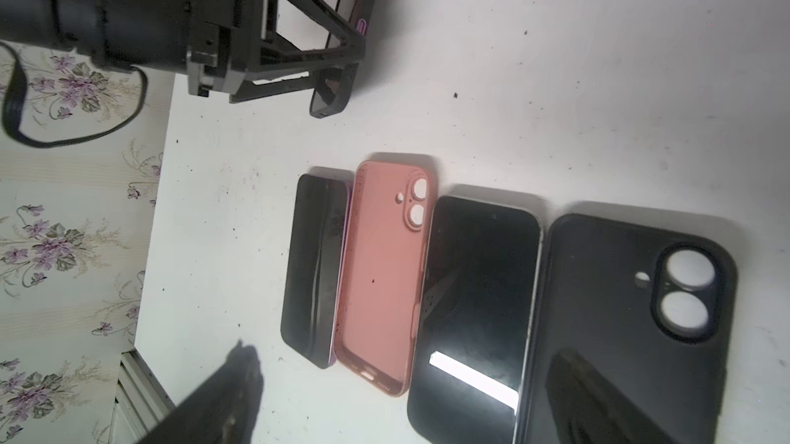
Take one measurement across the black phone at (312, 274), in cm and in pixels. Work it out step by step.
True span ~ 14.7 cm
Endpoints: (304, 356), (323, 177)
Span in pixels = sqrt((323 - 304)**2 + (356 - 177)**2) = 180 px
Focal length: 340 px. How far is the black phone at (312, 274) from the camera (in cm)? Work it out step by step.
Distance from the camera = focal length * true span / span in pixels = 340 * 14.7 / 180 = 27.8 cm
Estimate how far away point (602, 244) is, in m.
0.169
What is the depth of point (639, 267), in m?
0.160
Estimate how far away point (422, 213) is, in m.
0.241
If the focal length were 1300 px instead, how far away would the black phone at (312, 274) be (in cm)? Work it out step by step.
Distance from the camera = focal length * true span / span in pixels = 1300 * 14.7 / 180 = 106.2 cm
